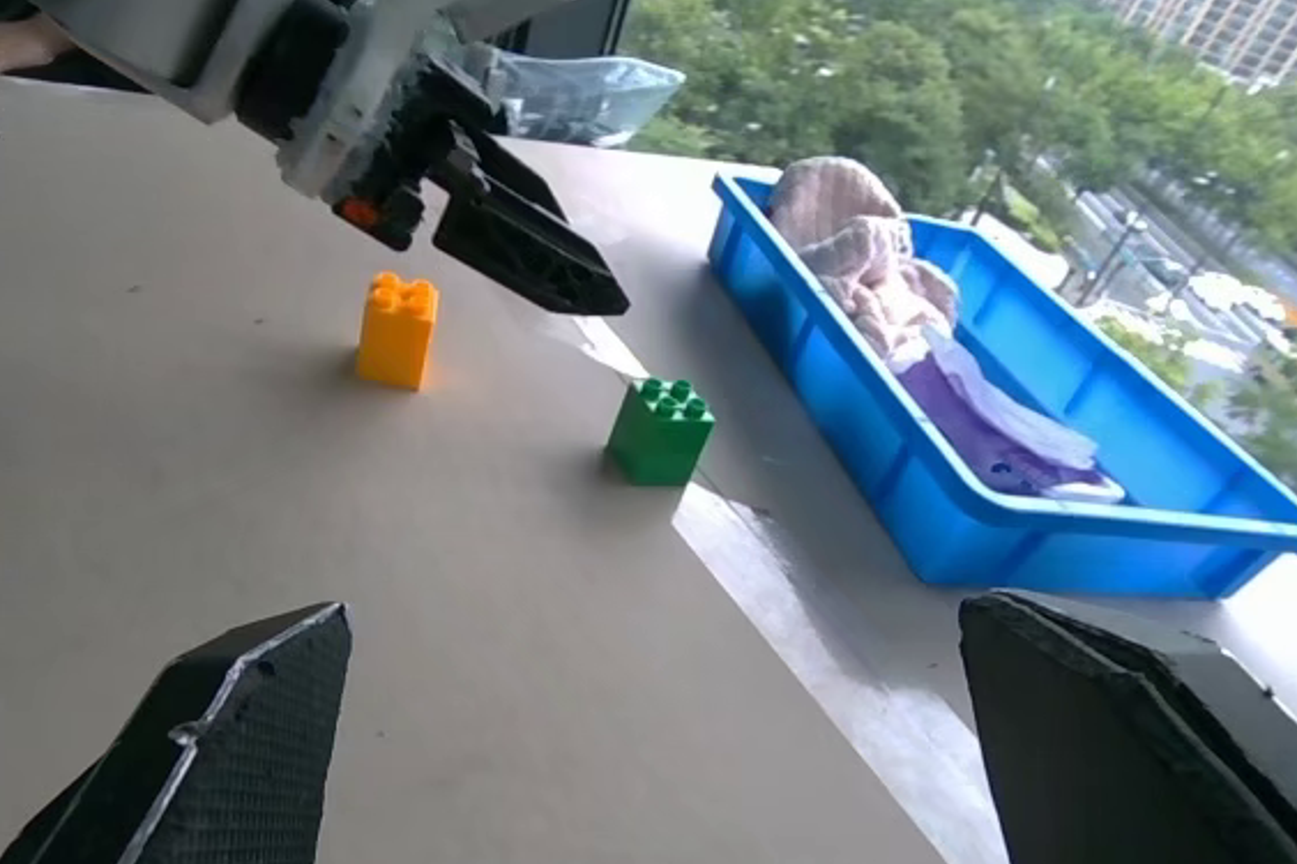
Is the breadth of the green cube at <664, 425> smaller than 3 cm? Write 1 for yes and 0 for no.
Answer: 0
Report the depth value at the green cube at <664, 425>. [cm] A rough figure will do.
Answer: Depth: 41 cm.
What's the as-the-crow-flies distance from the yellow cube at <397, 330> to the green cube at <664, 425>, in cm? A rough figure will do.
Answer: Straight line: 13 cm.
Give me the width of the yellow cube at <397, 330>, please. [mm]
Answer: That'd be about 30 mm.
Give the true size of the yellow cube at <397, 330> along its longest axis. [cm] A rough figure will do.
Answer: Probably 5 cm.
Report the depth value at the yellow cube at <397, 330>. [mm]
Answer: About 403 mm from the camera.
